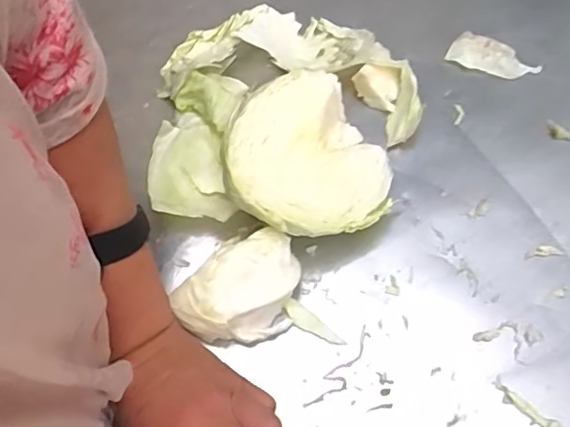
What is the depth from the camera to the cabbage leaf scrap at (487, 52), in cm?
51.9
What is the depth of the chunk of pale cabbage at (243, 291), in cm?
41.1
